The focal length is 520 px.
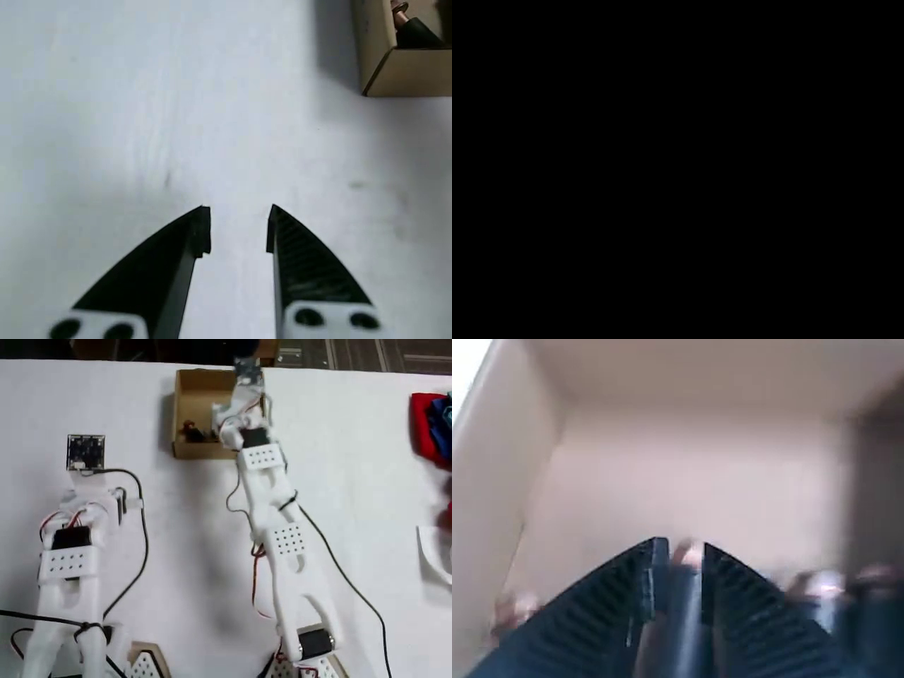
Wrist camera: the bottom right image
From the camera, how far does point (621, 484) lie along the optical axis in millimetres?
200

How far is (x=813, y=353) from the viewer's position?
0.537ft

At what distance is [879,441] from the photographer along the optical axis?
7.30 inches

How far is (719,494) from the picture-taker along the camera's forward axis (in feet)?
0.62

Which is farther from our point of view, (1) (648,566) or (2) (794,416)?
(2) (794,416)

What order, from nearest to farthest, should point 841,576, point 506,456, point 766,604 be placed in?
1. point 766,604
2. point 841,576
3. point 506,456

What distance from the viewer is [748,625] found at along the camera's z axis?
10.1cm

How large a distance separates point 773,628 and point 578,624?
0.04 m

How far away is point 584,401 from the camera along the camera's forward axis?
21.6 cm

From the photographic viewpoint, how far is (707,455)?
197 millimetres

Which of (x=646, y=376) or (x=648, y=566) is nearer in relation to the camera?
(x=648, y=566)

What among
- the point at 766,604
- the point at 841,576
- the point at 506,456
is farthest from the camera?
the point at 506,456

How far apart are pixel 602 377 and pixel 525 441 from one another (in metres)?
0.04

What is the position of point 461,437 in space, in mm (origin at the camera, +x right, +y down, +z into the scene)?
(-68, -23, 166)

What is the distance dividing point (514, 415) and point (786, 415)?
10.1 cm

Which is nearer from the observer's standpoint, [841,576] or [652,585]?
[652,585]

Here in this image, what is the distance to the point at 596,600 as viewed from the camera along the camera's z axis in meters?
0.11

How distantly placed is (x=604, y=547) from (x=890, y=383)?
114mm

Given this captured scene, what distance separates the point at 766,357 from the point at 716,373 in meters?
0.02

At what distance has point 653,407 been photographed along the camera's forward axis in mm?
209

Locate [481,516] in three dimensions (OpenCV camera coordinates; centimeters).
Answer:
(-6.7, 0.3, 18.1)

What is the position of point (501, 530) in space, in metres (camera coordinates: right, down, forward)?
(-0.063, 0.008, 0.192)
